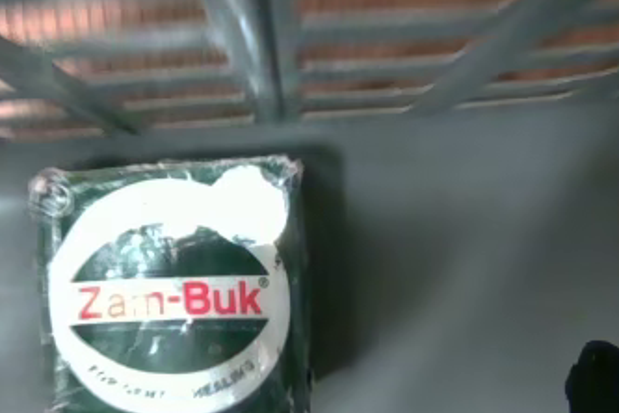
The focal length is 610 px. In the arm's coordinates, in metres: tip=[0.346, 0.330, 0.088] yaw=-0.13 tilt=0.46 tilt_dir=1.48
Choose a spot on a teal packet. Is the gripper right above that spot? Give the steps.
Teal packet: pixel (171, 250)
Going straight down, the gripper lands at: (262, 314)
Gap right in the picture ≈ -0.021 m
Gap up in the picture ≈ 0.014 m
Picture right, in the arm's axes = (cos(yaw), sin(yaw)) = (cos(-0.13), sin(-0.13)) = (0.992, -0.130)
Picture up, in the arm's axes = (-sin(yaw), cos(yaw)) = (0.130, 0.992)
Move = gap right × picture right + gap up × picture up = -0.021 × (0.992, -0.130) + 0.014 × (0.130, 0.992) = (-0.019, 0.017) m
Goal = tip + move = (0.346, 0.330) + (-0.019, 0.017) = (0.327, 0.347) m
Length of the move = √((-0.019)² + 0.017²) = 0.025 m
Lined up (within 0.02 m)? 0.025 ≥ 0.02, so no
